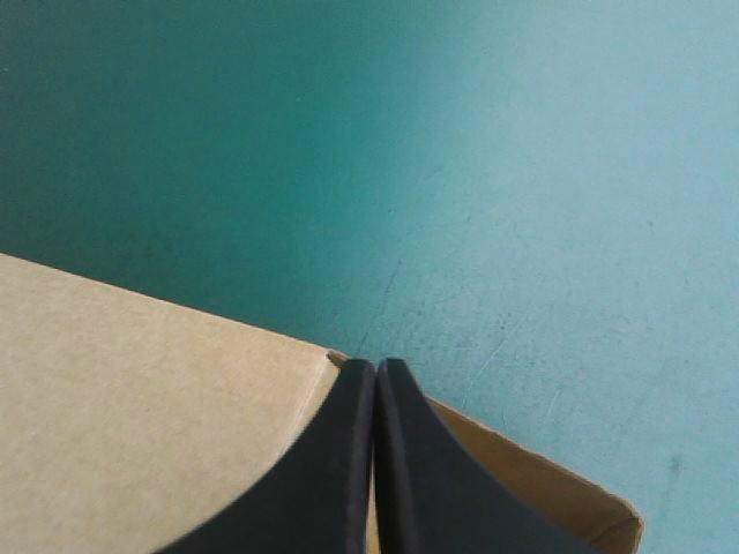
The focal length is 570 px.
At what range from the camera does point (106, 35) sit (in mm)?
502

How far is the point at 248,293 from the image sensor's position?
1.306ft

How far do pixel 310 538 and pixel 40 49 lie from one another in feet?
1.868

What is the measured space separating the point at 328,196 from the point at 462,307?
126mm

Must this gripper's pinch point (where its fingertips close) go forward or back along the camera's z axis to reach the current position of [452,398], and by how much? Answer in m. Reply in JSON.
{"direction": "forward", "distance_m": 0.231}

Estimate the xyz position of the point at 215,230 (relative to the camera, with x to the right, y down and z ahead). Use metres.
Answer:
(-0.112, -0.015, 0.419)

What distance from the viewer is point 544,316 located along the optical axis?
0.361 metres

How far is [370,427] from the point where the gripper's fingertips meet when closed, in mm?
27

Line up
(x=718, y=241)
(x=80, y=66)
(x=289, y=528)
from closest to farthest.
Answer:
(x=289, y=528) < (x=718, y=241) < (x=80, y=66)

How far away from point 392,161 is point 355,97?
0.210 ft

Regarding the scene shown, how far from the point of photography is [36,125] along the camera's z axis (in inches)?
18.86

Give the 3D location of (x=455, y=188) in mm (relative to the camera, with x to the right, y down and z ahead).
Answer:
(62, -43, 400)

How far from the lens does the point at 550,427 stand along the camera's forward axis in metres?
0.339

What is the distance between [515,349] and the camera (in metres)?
0.357

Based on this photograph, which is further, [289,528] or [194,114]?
[194,114]

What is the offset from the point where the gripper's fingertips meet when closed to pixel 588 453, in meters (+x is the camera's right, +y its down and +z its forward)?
(0.126, 0.085, 0.209)

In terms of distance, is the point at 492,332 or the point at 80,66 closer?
the point at 492,332

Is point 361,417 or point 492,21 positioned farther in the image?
point 492,21

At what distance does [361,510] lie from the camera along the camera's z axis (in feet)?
0.232

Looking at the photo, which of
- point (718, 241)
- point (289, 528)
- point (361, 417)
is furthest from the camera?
point (718, 241)

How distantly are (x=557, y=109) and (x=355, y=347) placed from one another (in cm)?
22.1

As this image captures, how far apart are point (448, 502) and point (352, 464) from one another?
1.5 cm

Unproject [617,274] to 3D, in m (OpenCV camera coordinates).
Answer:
(0.157, 0.015, 0.363)

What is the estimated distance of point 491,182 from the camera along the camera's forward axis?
0.397 metres

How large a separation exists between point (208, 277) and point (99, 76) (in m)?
0.216

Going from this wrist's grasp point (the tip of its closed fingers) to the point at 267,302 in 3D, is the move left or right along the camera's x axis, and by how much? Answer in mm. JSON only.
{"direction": "left", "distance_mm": 71}

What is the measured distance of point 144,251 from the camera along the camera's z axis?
1.387ft
